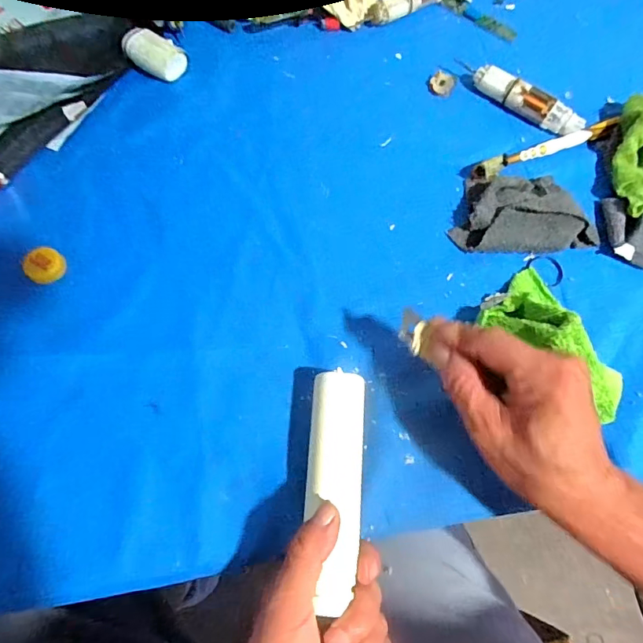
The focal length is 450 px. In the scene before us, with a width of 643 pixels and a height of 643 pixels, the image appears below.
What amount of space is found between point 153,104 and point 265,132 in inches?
4.39

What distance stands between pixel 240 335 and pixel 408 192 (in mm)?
194

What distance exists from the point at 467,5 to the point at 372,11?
11.1 centimetres

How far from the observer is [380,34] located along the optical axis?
0.47 meters

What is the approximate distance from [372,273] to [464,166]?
14.2 cm

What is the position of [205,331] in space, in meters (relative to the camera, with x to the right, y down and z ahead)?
(-0.089, 0.008, 0.345)

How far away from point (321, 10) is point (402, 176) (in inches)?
8.42

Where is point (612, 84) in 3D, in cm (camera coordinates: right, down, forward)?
(29.7, -24.2, 45.8)

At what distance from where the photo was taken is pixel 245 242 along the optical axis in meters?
0.38

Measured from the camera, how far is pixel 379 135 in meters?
0.42

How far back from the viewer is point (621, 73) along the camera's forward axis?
1.533ft

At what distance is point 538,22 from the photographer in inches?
19.07

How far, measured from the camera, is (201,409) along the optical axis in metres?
0.33

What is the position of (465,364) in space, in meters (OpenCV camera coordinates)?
(0.087, 0.026, 0.270)

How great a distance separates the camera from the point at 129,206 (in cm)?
38.5

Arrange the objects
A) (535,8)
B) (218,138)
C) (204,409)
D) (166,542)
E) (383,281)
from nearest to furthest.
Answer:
(166,542) < (204,409) < (383,281) < (218,138) < (535,8)

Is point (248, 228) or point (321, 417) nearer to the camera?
point (321, 417)

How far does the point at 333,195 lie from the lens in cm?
39.5

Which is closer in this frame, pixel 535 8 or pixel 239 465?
pixel 239 465

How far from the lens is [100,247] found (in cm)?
36.6

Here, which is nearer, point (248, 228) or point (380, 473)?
point (380, 473)

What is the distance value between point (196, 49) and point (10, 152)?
0.20 meters

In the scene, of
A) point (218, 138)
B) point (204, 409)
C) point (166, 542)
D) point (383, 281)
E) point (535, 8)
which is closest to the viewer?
point (166, 542)
